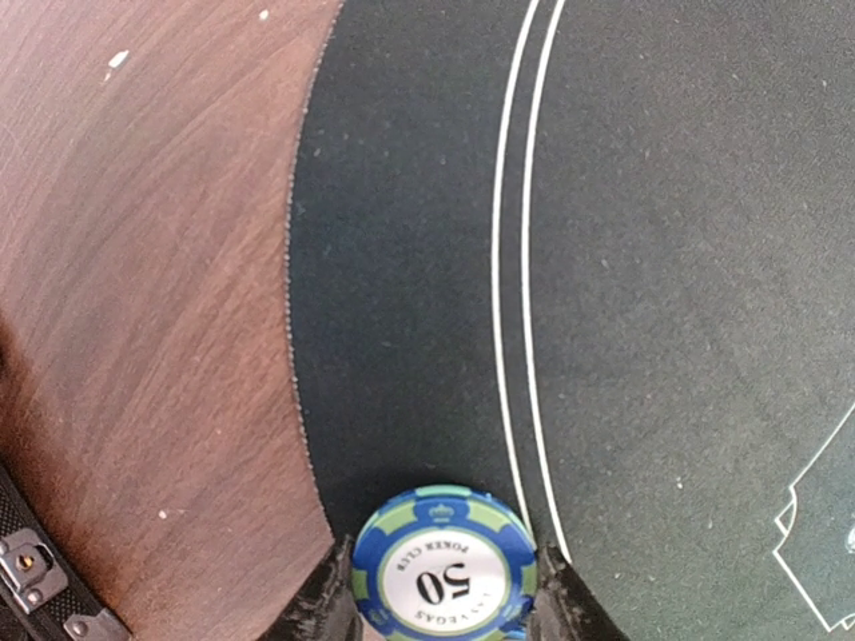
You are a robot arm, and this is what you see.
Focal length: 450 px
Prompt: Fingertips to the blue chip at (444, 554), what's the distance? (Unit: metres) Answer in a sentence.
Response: The gap from the gripper tips to the blue chip at (444, 554) is around 0.011 m.

